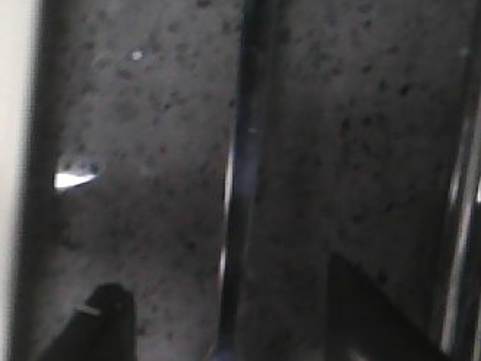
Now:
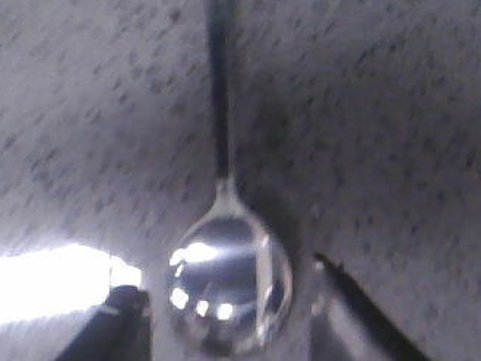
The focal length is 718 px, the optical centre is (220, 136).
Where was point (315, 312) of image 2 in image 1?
on the gripper
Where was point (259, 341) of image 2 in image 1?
out of view
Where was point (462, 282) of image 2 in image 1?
out of view
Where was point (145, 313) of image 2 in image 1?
on the gripper
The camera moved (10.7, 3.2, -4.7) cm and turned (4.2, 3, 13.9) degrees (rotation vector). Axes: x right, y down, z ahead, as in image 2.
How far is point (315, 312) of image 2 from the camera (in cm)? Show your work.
In image 1: it moves with the camera, so can't triangulate
Depth by eye: about 10.9 cm
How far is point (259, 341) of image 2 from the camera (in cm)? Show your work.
In image 1: out of view, so can't triangulate
Depth by eye: about 21.6 cm
